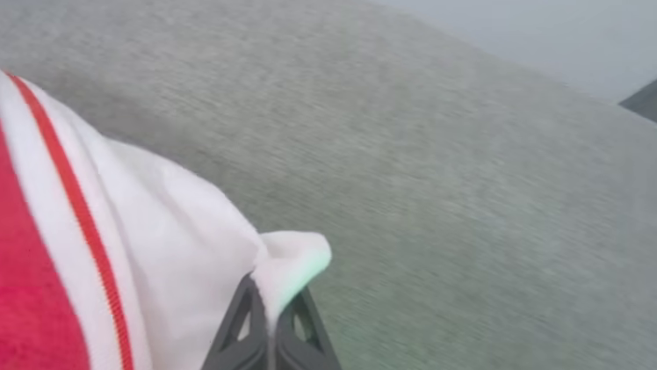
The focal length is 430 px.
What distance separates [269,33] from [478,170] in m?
0.12

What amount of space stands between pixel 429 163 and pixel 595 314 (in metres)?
0.10

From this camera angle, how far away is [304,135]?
19.8 centimetres

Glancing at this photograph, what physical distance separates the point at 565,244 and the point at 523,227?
21 mm

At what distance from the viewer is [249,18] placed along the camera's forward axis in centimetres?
21.5

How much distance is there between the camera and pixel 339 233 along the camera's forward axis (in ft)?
0.61

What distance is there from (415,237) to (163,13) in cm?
15.7

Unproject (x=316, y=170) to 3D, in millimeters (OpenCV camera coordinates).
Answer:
(-6, -6, 193)

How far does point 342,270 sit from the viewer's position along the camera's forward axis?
180 mm

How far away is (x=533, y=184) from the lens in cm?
22.1

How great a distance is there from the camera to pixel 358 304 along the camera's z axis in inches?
6.97

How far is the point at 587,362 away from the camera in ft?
0.64

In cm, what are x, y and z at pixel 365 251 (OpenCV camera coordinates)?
(1.5, 2.8, 18.6)

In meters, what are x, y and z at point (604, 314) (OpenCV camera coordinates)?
(0.121, 0.058, 0.206)

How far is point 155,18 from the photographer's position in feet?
0.67

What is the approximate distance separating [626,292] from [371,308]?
0.402ft

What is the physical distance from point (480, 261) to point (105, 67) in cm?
18.7

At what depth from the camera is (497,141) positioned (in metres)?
0.22
